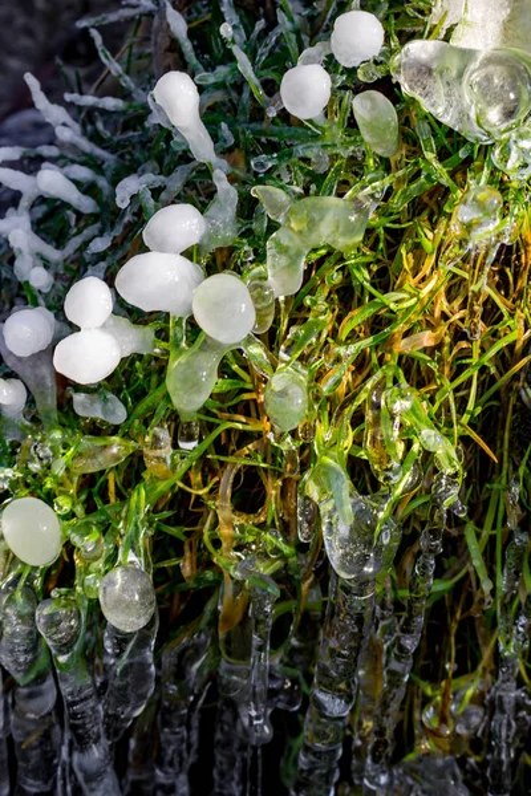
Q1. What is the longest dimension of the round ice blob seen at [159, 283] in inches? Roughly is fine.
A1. Approx. 1 in

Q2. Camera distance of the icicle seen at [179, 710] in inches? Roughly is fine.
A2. Approx. 19 in

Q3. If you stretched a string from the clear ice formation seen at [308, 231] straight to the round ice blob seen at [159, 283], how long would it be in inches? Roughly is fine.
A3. Approx. 2 in

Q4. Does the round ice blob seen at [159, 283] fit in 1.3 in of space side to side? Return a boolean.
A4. True

